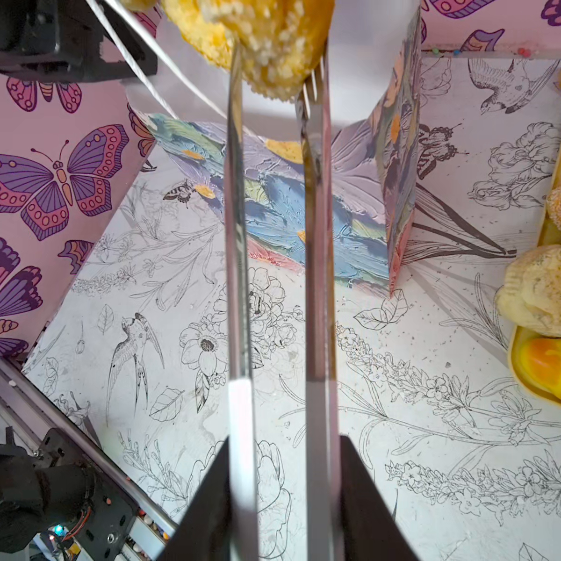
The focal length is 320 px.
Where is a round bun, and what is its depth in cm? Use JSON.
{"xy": [557, 297], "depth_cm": 28.2}
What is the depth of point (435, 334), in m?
0.359
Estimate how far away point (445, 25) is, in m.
0.485
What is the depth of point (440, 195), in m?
0.413
